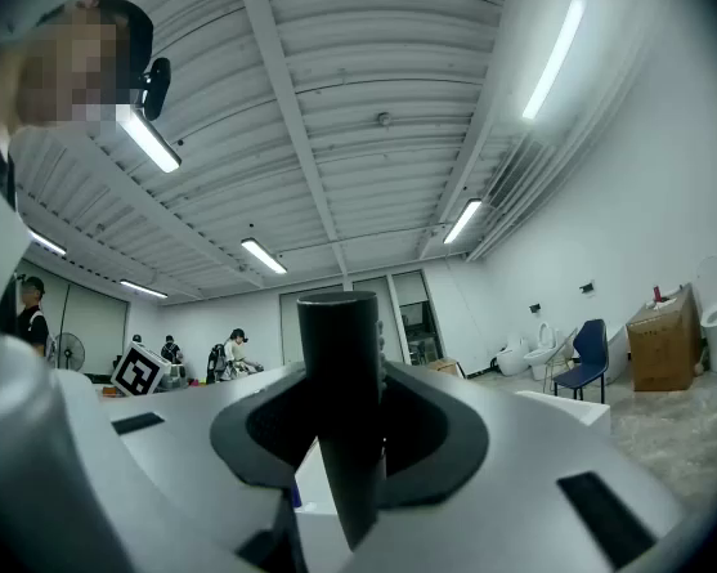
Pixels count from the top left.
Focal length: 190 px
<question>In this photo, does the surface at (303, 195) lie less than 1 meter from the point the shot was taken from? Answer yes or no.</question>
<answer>no</answer>
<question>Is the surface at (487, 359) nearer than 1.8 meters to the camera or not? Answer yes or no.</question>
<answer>no</answer>
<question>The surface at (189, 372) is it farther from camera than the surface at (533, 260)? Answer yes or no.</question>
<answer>yes</answer>
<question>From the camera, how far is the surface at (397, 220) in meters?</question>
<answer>2.96</answer>
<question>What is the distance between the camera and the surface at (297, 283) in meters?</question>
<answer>4.43</answer>
